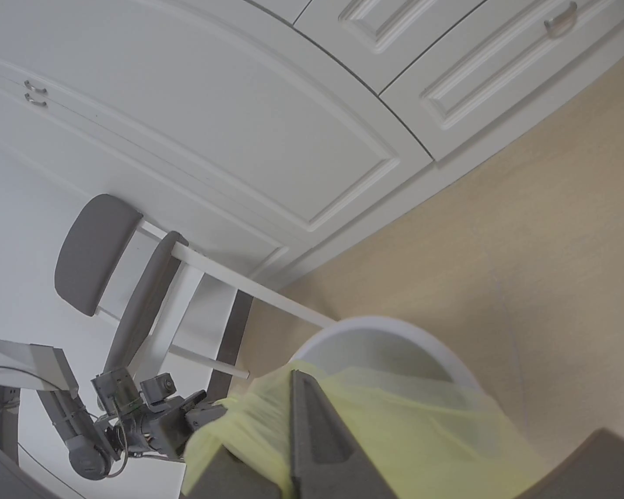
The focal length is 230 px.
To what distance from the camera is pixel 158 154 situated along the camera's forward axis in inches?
18.07

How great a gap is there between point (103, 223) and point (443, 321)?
0.914m

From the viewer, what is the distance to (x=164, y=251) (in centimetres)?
32.5

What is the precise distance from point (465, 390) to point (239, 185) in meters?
0.555

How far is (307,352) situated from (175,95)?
1.682 feet

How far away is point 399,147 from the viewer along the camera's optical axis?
0.421 m

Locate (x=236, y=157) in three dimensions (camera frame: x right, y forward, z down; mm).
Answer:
(-164, 469, -207)

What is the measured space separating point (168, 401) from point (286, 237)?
51.4 centimetres

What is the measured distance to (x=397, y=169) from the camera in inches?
18.06

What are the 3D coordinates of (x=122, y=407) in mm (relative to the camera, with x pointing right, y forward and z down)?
(-232, 184, 198)

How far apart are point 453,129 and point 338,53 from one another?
0.817ft

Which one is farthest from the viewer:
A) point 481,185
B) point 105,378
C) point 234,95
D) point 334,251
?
point 334,251

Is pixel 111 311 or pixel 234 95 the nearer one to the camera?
pixel 234 95

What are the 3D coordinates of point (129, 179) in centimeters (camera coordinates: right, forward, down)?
(-52.4, 51.8, -21.0)

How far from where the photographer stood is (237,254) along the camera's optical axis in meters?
0.748

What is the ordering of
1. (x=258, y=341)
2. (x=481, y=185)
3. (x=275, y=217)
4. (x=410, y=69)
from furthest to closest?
1. (x=258, y=341)
2. (x=275, y=217)
3. (x=481, y=185)
4. (x=410, y=69)

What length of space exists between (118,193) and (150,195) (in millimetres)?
136

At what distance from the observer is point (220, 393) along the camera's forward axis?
2.644ft

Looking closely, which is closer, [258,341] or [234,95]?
[234,95]

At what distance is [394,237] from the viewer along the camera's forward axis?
1.820ft

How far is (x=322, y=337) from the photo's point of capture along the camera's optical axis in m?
0.216

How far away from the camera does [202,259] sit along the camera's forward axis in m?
0.373
